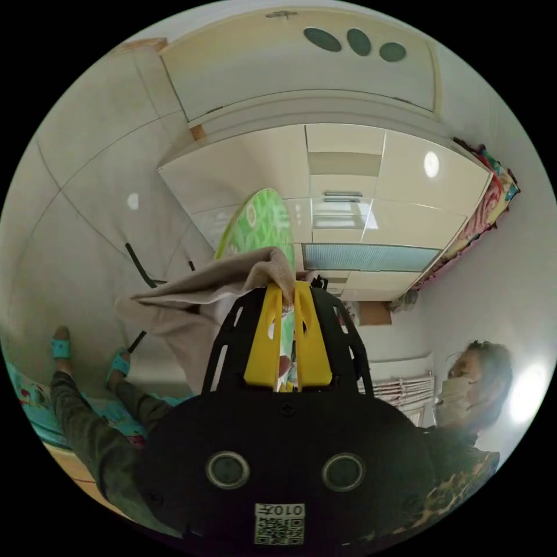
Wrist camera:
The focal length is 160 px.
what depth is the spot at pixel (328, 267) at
approximately 1.711 metres
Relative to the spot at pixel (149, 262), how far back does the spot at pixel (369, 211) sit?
approximately 0.134 metres
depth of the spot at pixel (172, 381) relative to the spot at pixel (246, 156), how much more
approximately 0.196 metres
